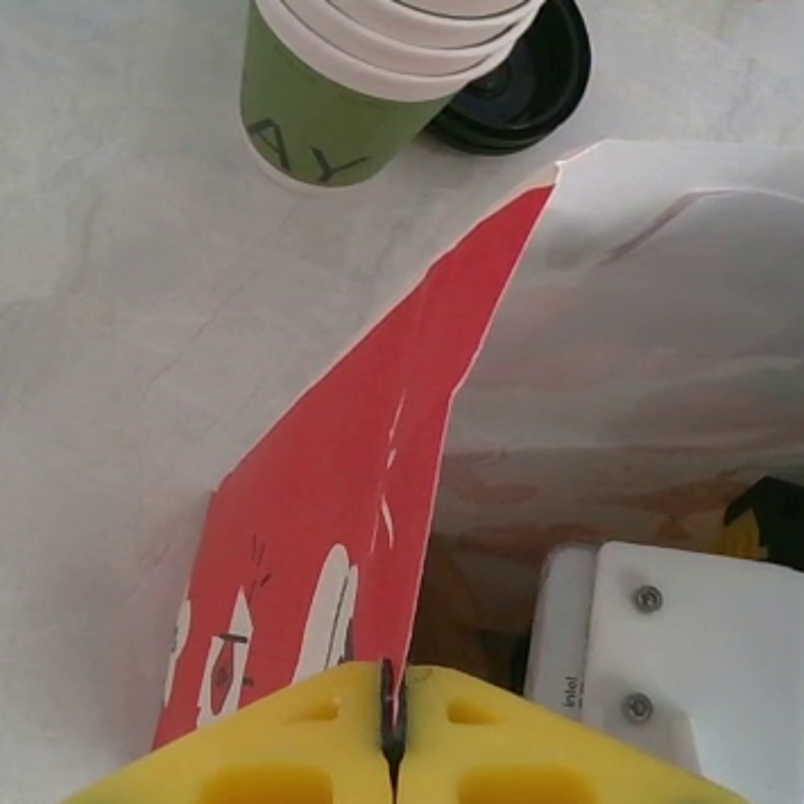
To close up the packing gap between the gripper and the black lid at (510, 107), which direction should the black lid at (510, 107) be pushed, as seen from the camera, right or left?

left

If I stand where the camera is, which way do I move my hand to go from the black lid at (510, 107) to the green paper cup at (329, 116), left or right?

left

